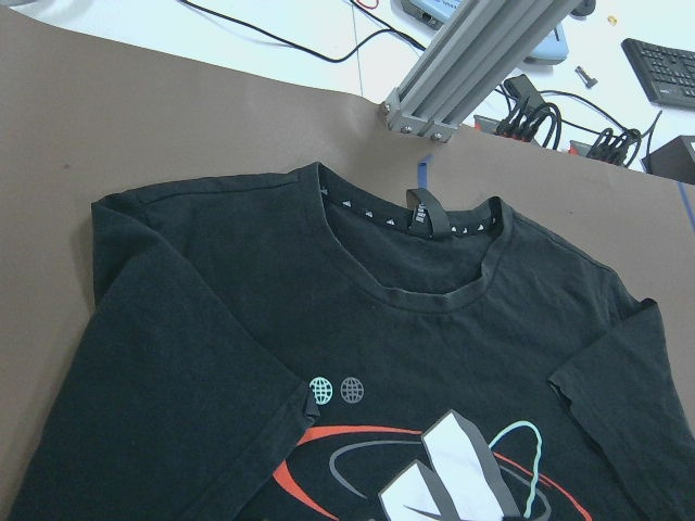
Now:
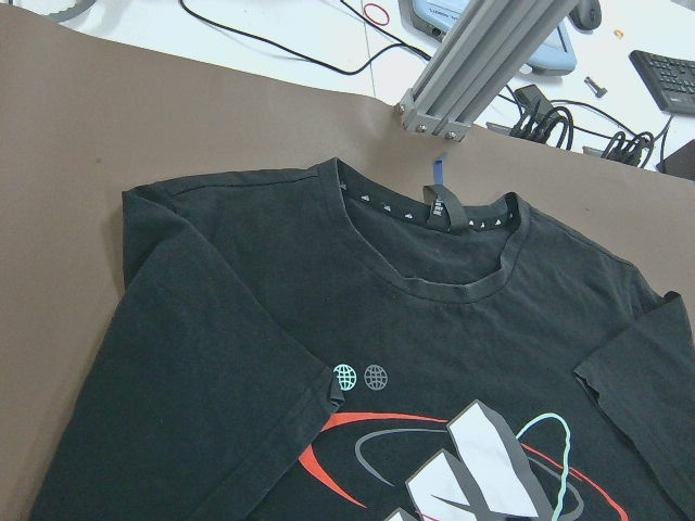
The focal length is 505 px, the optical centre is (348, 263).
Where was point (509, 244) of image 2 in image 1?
[491, 251]
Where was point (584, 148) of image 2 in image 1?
[572, 142]
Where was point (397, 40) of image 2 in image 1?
[386, 25]
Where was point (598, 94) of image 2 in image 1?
[588, 85]
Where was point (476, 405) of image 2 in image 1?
[450, 415]
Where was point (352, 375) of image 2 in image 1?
[328, 388]
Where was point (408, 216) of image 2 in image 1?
[390, 222]
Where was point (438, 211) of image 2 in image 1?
[420, 217]
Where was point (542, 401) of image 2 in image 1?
[516, 409]
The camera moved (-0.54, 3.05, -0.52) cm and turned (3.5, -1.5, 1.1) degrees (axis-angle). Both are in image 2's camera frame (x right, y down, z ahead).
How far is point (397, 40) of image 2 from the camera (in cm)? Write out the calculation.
In image 1: (386, 25)
Lens distortion: small
Without the rotation = (386, 25) rotated by (-3.5, 1.5, -1.1) degrees = (394, 60)
Disparity in y = 60 − 40 = 20 px
Pixels from centre = 60 − 263 = -203 px
Depth = (focal length × move down − pixels from centre × move ahead) / disparity = (505 × 3.05 − (-203) × (-0.52)) / 20 = (1540.25 − 105.56) / 20 = 1434.69 / 20 = 71.7 cm
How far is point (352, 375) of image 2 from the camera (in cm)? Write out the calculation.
In image 1: (328, 388)
Lens distortion: small
Without the rotation = (328, 388) rotated by (-3.5, 1.5, -1.1) degrees = (344, 421)
Disparity in y = 421 − 375 = 46 px
Pixels from centre = 421 − 263 = 158 px
Depth = (focal length × move down − pixels from centre × move ahead) / disparity = (505 × 3.05 − 158 × (-0.52)) / 46 = (1540.25 − (-82.16)) / 46 = 1622.41 / 46 = 35.3 cm
